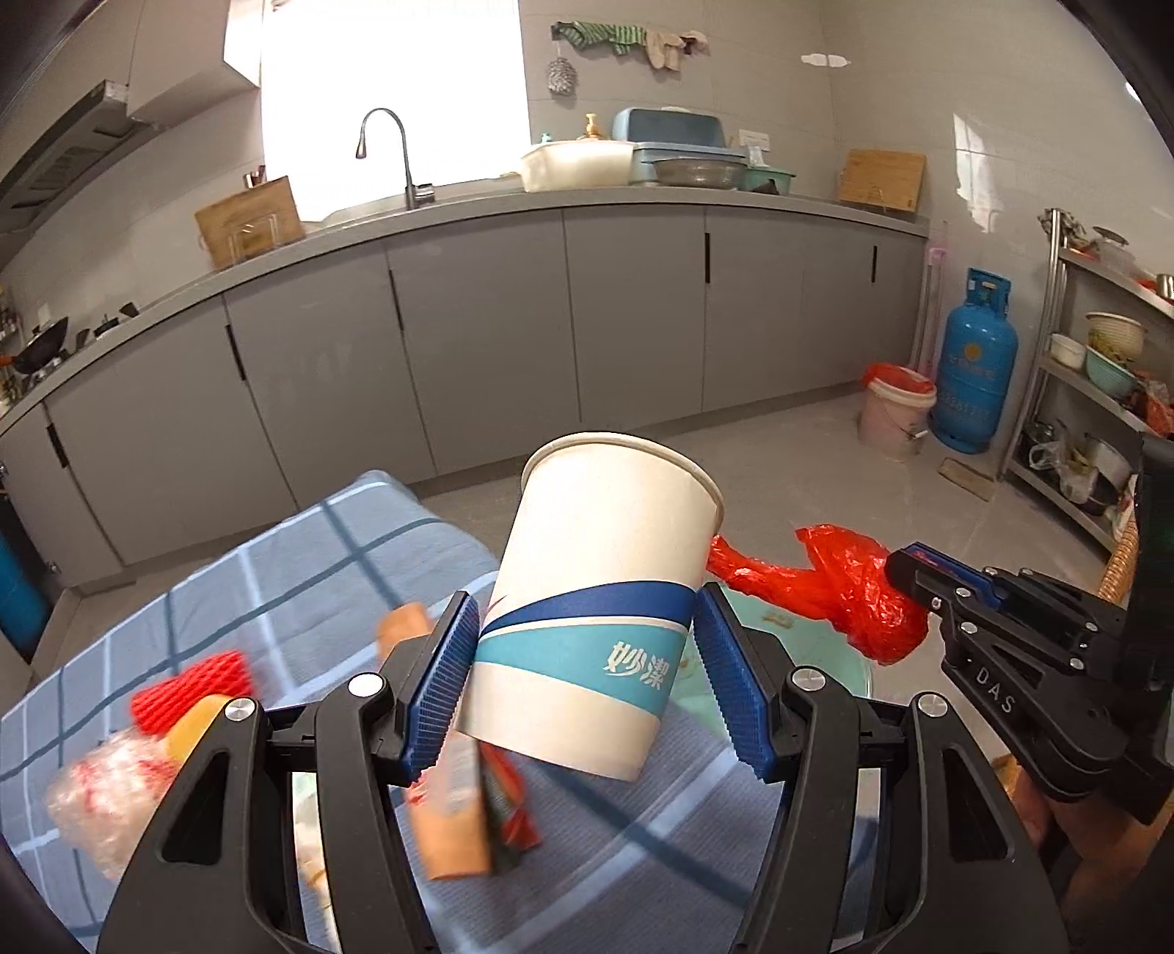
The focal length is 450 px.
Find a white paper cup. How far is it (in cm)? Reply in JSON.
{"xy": [588, 617], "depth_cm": 9.8}
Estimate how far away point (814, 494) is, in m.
1.157
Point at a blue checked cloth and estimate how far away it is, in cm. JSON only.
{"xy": [650, 866], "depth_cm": 15.5}
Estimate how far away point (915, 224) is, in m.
1.271
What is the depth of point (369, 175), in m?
1.141
